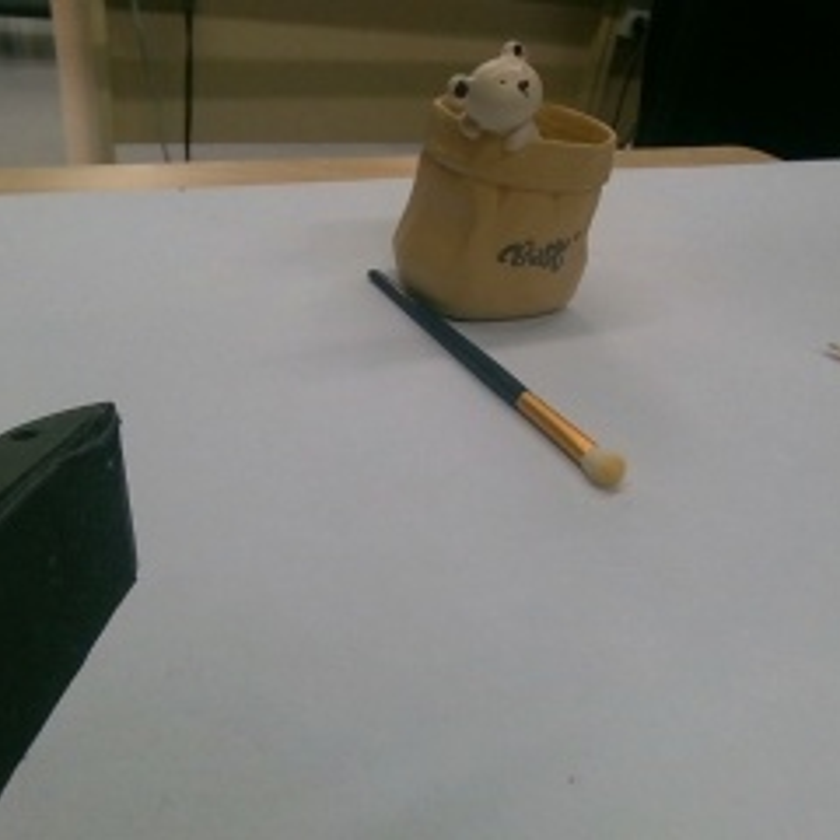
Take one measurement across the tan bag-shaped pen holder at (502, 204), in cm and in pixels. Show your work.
Physical size ≈ 7.2 cm
Opposite edges: (415, 187), (584, 233)
Size in pixels = sqrt((584 - 415)^2 + (233 - 187)^2) = 175 px
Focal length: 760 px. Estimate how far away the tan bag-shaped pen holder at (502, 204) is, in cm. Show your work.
Distance from the camera = focal length * physical size / size in pixels = 760 * 7.2 / 175 = 31.3 cm
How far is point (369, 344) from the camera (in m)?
0.295
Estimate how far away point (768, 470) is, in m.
0.264
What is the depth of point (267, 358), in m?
0.275
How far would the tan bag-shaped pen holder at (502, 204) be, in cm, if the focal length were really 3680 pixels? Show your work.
Distance from the camera = focal length * physical size / size in pixels = 3680 * 7.2 / 175 = 151.4 cm
